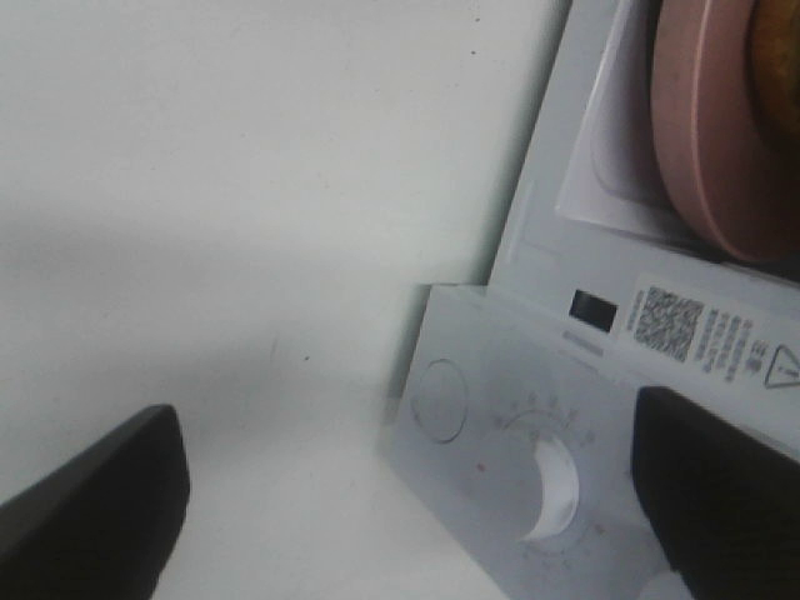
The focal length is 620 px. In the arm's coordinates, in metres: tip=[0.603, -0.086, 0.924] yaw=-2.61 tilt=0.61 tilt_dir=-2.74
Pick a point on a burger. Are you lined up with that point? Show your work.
Burger: at (783, 49)
Going straight down, the gripper lands at: (161, 217)
Error right in the picture ≈ 0.255 m
Error up in the picture ≈ 0.054 m
Picture right, in the arm's axes = (cos(yaw), sin(yaw)) = (cos(-2.61), sin(-2.61)) = (-0.862, -0.507)
Picture up, in the arm's axes = (-sin(yaw), cos(yaw)) = (0.507, -0.862)
Move = error right × picture right + error up × picture up = 0.255 × (-0.862, -0.507) + 0.054 × (0.507, -0.862) = (-0.192, -0.176) m
New position = tip + move = (0.603, -0.086) + (-0.192, -0.176) = (0.411, -0.262) m
Distance to move = √((-0.192)² + (-0.176)²) = 0.260 m
Lined up (within 0.02 m)? 0.260 ≥ 0.02, so no
